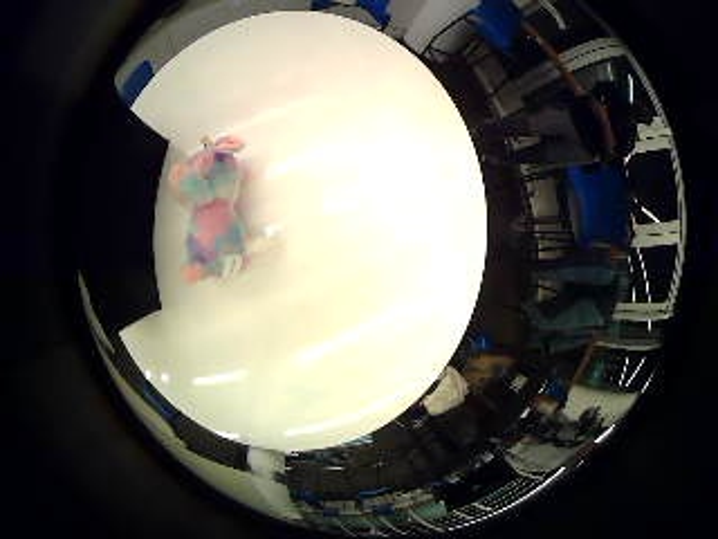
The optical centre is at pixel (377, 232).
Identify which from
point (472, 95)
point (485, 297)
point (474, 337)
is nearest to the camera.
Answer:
point (474, 337)

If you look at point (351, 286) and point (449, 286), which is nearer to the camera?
point (351, 286)

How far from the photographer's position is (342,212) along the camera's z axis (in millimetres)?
209

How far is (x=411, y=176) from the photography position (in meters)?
0.24

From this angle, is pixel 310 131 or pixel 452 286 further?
pixel 452 286

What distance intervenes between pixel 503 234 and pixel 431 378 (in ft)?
5.49

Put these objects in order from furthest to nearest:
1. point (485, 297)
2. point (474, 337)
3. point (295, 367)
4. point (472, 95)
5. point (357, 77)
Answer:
point (472, 95)
point (485, 297)
point (474, 337)
point (357, 77)
point (295, 367)

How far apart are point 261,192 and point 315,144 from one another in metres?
0.09

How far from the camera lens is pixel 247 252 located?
0.14 metres

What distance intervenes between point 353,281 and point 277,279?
0.10m

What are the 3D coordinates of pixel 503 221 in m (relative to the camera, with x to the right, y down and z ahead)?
(1.267, -0.085, 1.443)

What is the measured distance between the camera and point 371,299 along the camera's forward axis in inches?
8.54

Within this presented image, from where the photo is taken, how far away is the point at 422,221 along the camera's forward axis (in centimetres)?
24.4

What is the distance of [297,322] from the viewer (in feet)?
0.61

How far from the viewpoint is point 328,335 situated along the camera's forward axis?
0.647ft

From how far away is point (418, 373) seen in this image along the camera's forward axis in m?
0.23

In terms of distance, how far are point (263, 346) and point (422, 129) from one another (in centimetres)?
41.4

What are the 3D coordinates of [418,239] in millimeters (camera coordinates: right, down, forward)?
(59, 14, 241)

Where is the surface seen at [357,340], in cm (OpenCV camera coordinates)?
(-2.9, 15.6, 20.9)

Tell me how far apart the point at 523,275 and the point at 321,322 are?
1.89 m

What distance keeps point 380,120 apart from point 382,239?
0.18 metres

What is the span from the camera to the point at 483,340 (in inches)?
32.38

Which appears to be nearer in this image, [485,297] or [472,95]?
[485,297]
